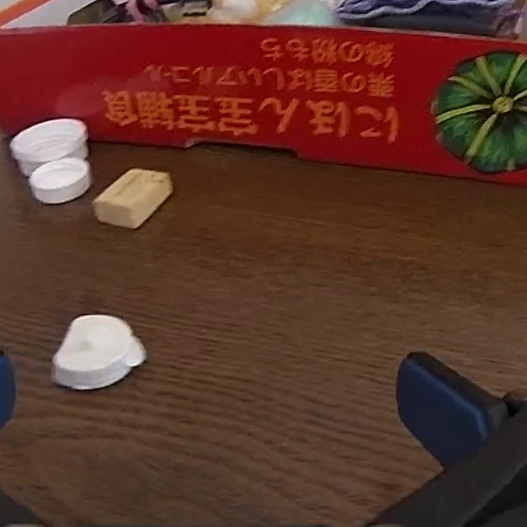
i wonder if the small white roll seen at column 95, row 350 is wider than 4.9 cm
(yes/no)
No

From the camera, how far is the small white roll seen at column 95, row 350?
The small white roll seen at column 95, row 350 sits about 20 cm away.

